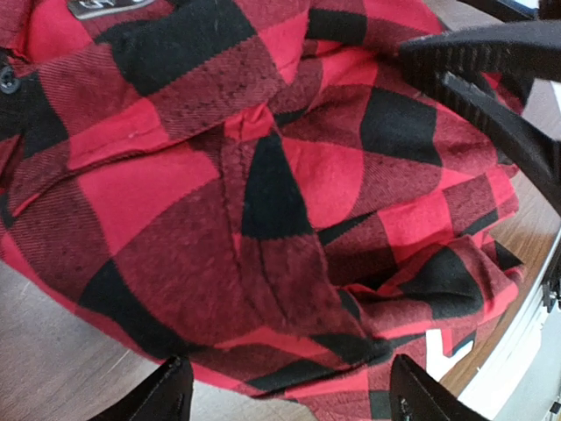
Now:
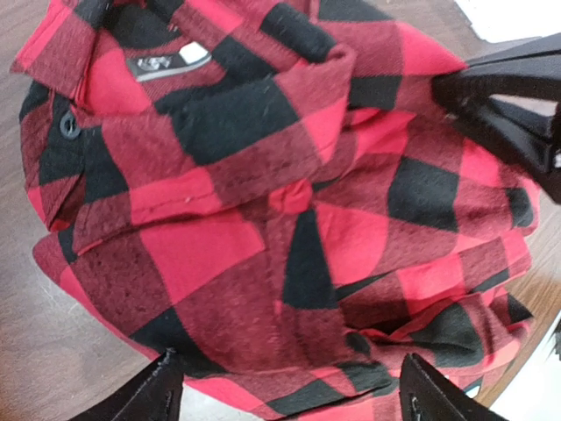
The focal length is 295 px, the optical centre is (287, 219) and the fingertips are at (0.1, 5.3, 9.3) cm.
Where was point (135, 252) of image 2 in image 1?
[73, 202]
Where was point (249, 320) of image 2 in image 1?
[203, 263]
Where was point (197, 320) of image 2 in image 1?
[140, 271]
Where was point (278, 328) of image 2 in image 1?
[238, 268]
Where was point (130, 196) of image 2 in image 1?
[69, 142]
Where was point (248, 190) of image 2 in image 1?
[200, 119]
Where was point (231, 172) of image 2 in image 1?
[180, 100]
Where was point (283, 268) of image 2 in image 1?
[242, 195]
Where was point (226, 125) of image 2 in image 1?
[171, 45]
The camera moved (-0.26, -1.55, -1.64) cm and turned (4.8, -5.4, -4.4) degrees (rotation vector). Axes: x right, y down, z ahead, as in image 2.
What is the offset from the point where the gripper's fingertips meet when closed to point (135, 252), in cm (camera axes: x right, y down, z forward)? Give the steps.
Same point in image 1: (73, 202)
Lens distortion: too large to triangulate
Estimated depth ≈ 9.6 cm
Right of the camera ≈ -5.5 cm
Down from the camera ≈ 1.2 cm
From the fingertips = (right, down, depth) - fingertips = (-5.5, 1.2, 9.6) - (0.1, 5.3, 9.3) = (-5.6, -4.1, 0.3) cm
Between the fingers? no
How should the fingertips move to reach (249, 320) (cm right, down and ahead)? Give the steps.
Same point in image 1: (203, 263)
Lens distortion: too large to triangulate
Estimated depth ≈ 8.2 cm
Right of the camera = (x - centre x) * depth / focal length = (249 - 287) * 8.2 / 295 = -1.1 cm
Down from the camera = (y - centre y) * depth / focal length = (320 - 219) * 8.2 / 295 = 2.8 cm
From the fingertips = (right, down, depth) - fingertips = (-1.1, 2.8, 8.2) - (0.1, 5.3, 9.3) = (-1.2, -2.5, -1.1) cm
Between the fingers? no
